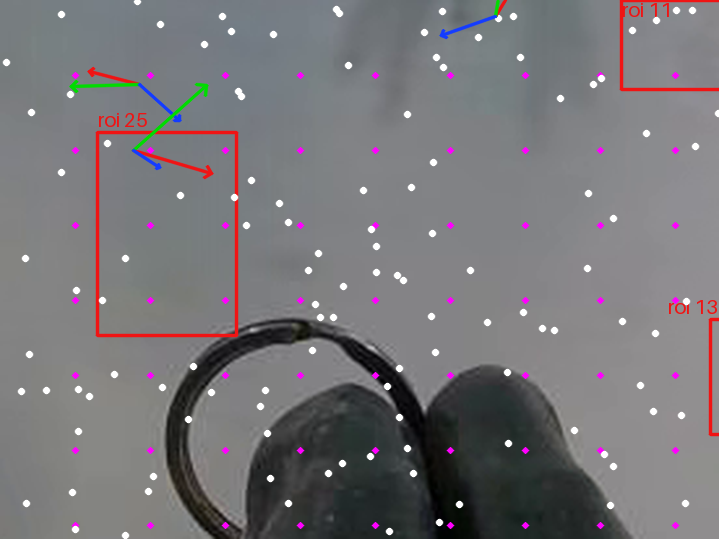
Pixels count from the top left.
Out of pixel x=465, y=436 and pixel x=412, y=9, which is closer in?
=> pixel x=465, y=436
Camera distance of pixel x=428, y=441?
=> 3.5 inches
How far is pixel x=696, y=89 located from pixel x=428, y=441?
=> 18.7 inches
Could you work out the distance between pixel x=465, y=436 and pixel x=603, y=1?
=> 18.6 inches
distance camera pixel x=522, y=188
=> 21.9 inches
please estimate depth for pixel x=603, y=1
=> 20.6 inches
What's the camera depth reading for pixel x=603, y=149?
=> 21.3 inches
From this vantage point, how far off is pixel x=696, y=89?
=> 20.7 inches
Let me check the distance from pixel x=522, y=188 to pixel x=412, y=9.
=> 4.2 inches
